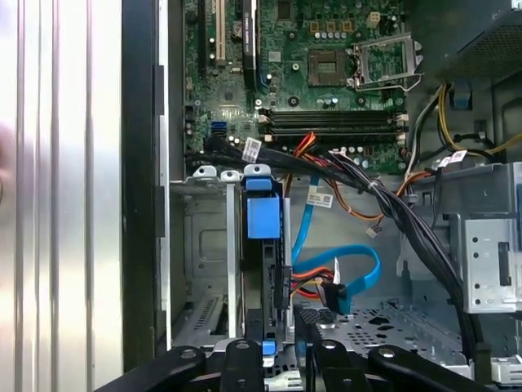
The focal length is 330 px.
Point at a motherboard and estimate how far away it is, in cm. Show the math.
Pixel: (326, 73)
Edges: (185, 86), (411, 86)
Apparent size = 411 - 185 = 226 px
Physical size ~ 24.4 cm
Depth = focal length * physical size / apparent size = 330 * 24.4 / 226 = 35.6 cm
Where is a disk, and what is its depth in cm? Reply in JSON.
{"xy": [262, 220], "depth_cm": 21.2}
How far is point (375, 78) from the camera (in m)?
0.358
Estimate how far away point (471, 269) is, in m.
0.209
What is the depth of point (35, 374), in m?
0.360
